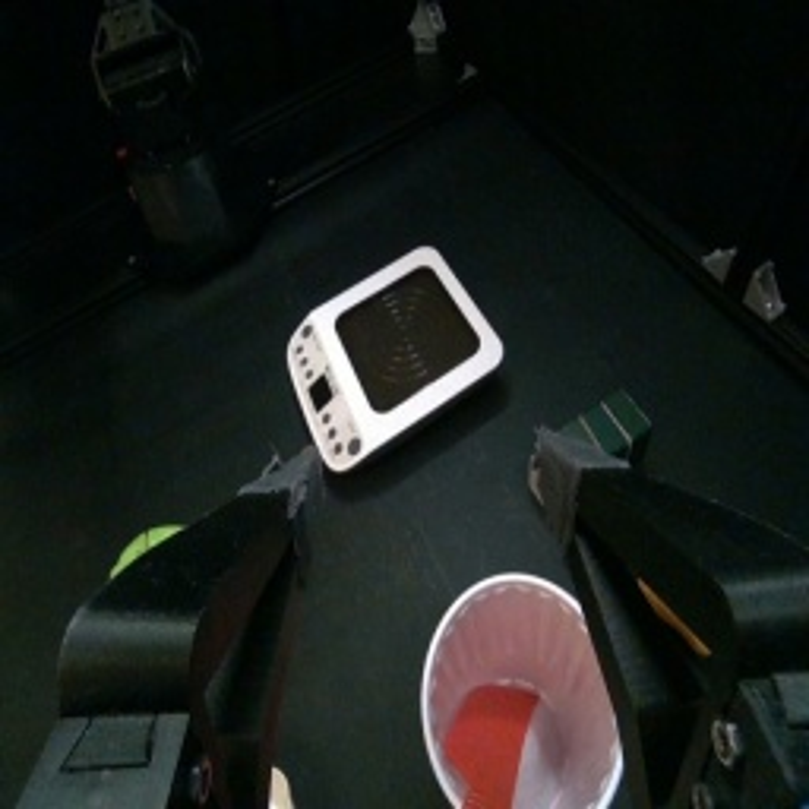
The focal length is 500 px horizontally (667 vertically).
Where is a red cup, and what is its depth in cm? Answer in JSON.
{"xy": [523, 712], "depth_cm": 31.9}
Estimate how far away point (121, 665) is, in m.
0.070
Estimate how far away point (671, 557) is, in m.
0.083
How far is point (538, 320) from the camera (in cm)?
50.8
